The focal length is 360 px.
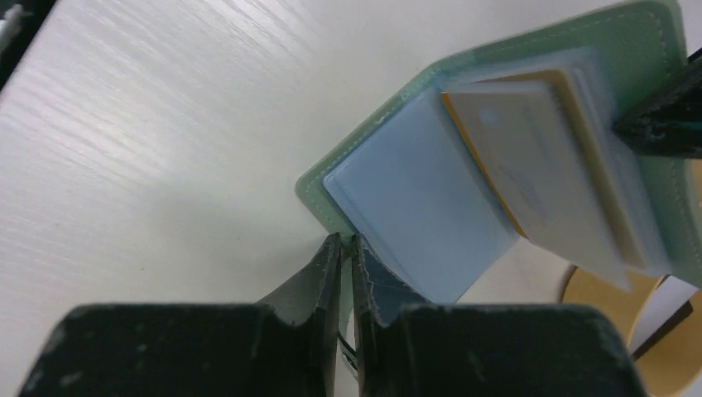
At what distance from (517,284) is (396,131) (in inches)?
4.82

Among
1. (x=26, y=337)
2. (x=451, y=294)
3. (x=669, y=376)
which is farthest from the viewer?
(x=669, y=376)

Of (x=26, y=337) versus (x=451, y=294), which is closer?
(x=26, y=337)

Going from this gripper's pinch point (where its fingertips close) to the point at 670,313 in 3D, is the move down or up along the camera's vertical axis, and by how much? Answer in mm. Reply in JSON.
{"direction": "down", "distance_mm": 56}

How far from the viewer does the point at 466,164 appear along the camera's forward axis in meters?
0.163

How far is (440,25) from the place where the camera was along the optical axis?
15.0 centimetres

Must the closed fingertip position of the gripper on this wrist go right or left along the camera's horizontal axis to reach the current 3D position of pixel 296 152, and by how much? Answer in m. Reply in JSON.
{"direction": "left", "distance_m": 0.019}

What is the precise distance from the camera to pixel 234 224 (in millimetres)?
135

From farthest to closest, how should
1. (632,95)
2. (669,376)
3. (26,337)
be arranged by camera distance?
(669,376), (26,337), (632,95)

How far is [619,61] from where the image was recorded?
0.093 metres

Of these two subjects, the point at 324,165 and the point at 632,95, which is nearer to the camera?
the point at 632,95

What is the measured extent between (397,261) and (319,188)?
0.162 feet

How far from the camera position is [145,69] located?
0.114 meters

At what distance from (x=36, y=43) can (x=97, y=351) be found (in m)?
0.115

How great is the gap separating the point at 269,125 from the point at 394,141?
0.167ft

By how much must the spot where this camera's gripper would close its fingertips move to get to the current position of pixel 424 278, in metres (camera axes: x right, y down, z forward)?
(0.037, 0.020, 0.019)

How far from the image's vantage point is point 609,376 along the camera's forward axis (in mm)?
30

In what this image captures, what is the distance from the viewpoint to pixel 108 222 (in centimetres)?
11.9

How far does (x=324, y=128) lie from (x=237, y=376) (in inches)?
4.69

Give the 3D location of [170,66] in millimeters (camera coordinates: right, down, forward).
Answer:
(-59, -44, 117)

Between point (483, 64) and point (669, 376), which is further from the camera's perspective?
point (669, 376)

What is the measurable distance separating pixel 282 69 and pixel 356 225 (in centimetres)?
6.7

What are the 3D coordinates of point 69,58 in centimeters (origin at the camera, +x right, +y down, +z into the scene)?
(-8.4, -4.3, 10.6)

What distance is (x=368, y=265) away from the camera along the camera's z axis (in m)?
0.104

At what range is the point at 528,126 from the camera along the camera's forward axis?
0.118m

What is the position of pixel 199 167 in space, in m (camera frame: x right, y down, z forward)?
(-0.053, -0.011, 0.127)

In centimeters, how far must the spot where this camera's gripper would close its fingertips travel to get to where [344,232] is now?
0.4
